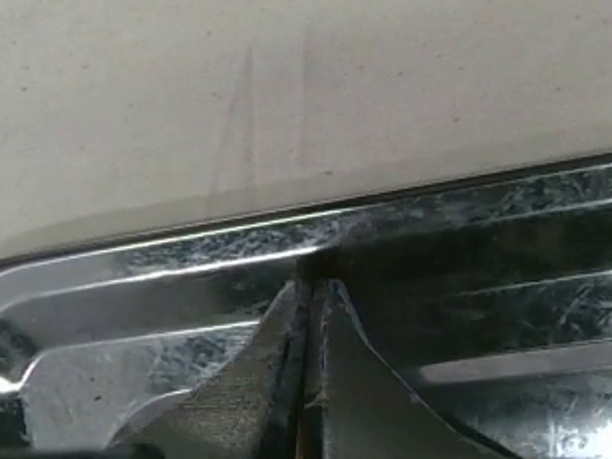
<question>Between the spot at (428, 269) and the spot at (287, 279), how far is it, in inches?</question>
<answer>1.1 inches.</answer>
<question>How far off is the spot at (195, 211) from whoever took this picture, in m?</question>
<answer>0.158 metres.</answer>
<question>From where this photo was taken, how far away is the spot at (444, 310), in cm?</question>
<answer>14.5 centimetres.</answer>
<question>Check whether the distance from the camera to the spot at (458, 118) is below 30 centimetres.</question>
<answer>Yes.</answer>
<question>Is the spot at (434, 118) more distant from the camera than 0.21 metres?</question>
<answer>No.</answer>
